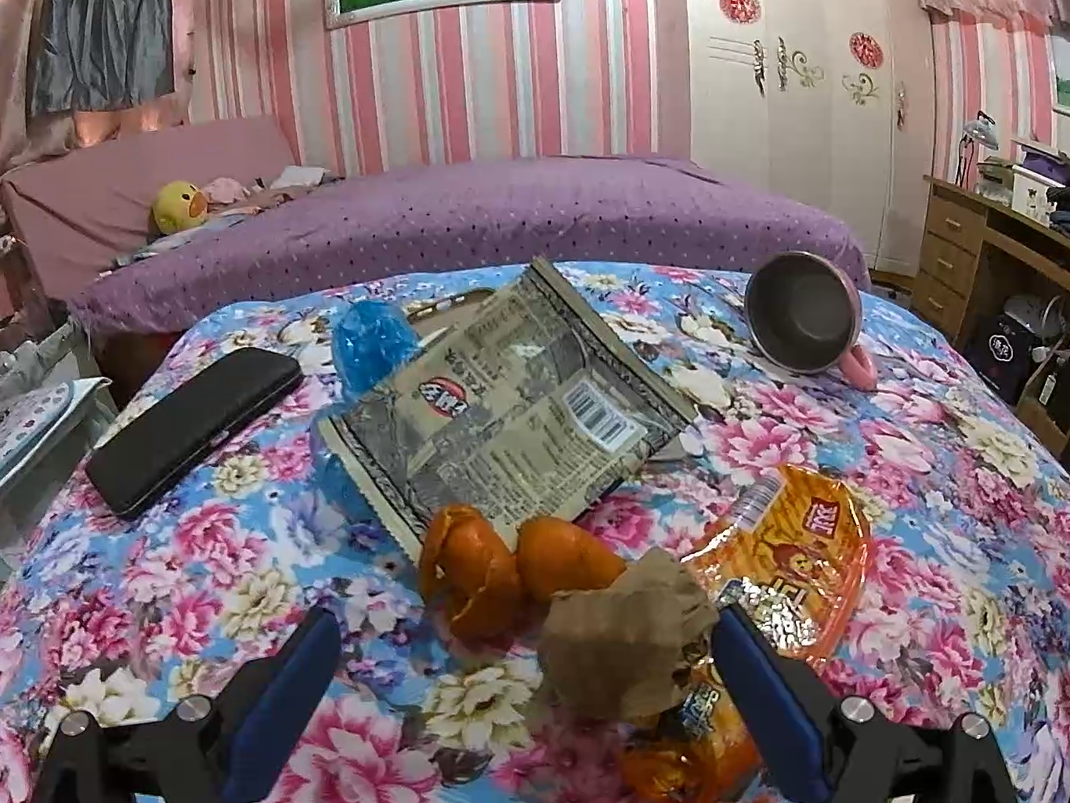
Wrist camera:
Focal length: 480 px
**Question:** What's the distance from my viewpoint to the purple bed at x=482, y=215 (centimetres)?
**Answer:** 86.6 centimetres

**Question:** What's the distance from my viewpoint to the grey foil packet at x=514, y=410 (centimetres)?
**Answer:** 19.1 centimetres

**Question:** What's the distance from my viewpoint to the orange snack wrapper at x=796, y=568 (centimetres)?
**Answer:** 15.9 centimetres

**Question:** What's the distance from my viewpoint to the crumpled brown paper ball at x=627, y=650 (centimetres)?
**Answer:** 10.5 centimetres

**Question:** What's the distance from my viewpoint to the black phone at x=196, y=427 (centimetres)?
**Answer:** 23.7 centimetres

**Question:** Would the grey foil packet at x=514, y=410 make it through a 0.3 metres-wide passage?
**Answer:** yes

